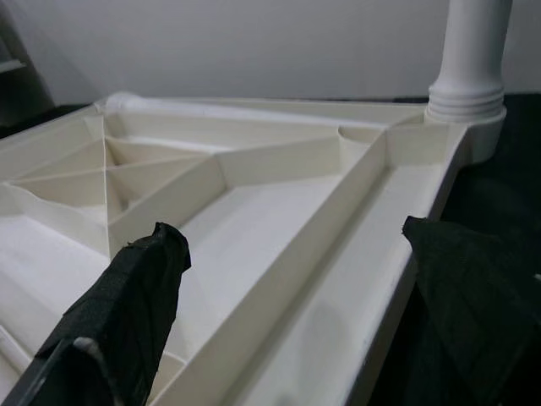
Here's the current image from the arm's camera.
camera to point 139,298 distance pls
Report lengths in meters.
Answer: Around 0.070 meters
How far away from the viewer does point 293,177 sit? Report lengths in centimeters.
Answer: Around 29.1 centimeters
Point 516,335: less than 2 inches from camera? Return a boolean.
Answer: False
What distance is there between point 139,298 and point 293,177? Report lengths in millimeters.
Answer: Around 229 millimeters
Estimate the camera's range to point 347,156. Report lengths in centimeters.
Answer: Around 27.9 centimeters
